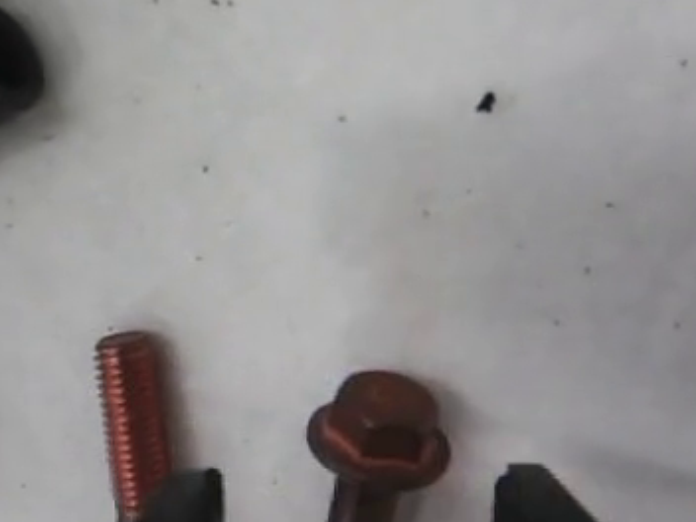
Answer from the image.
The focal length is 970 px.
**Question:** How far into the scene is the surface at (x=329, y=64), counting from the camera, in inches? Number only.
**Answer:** 5.3

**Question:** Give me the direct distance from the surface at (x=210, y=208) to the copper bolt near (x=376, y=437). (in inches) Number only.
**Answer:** 1.7

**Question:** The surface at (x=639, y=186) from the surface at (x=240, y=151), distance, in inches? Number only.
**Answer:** 2.2

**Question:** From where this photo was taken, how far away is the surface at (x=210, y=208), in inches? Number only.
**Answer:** 5.7

